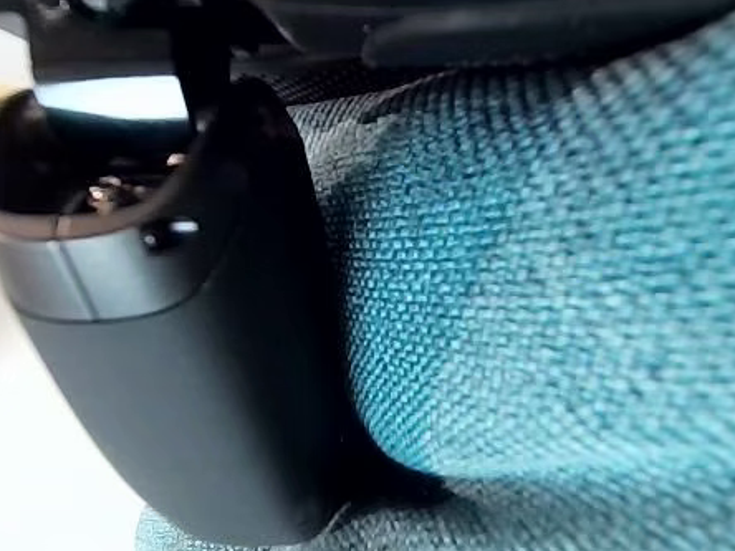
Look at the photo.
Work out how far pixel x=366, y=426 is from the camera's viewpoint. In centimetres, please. 7 cm
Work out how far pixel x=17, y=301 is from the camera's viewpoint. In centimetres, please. 6 cm
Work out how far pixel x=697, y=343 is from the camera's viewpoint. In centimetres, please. 5 cm
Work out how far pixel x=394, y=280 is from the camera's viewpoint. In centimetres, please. 6 cm
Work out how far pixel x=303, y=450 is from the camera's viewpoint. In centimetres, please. 7 cm
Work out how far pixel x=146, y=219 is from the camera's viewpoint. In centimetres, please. 5 cm
